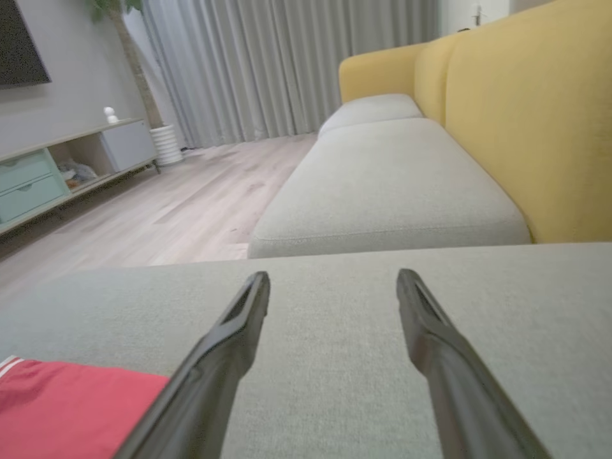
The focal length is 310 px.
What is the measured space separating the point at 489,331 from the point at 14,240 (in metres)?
2.73

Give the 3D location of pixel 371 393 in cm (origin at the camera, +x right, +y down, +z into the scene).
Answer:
(5.1, 12.7, 23.1)

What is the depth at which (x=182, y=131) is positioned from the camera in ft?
13.00

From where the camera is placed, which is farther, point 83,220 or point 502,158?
point 83,220

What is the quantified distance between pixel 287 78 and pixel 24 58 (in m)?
2.18

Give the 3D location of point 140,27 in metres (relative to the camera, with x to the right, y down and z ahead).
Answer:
(-1.696, -2.072, 3.444)

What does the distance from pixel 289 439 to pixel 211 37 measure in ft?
13.20

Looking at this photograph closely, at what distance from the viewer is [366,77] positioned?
268.0cm

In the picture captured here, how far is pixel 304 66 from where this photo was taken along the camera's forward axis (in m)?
3.44

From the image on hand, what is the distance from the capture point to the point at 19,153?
1874mm

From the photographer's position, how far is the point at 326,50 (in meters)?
3.33

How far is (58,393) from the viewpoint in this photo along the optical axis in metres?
0.26

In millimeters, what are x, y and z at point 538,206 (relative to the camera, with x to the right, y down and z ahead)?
(422, -42, 541)

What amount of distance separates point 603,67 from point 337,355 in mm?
509

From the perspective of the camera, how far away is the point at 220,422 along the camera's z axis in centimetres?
6.5

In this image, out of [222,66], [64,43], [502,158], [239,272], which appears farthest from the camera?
[222,66]

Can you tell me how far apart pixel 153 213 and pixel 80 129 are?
127.6 centimetres

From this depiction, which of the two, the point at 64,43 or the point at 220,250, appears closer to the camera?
the point at 220,250

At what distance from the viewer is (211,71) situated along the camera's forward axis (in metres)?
3.62

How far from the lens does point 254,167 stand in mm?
2656

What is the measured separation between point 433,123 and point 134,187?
244.7 cm

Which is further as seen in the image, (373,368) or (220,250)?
(220,250)

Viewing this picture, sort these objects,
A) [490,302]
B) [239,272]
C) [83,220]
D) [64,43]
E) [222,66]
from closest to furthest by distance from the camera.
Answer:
[490,302] < [239,272] < [83,220] < [64,43] < [222,66]
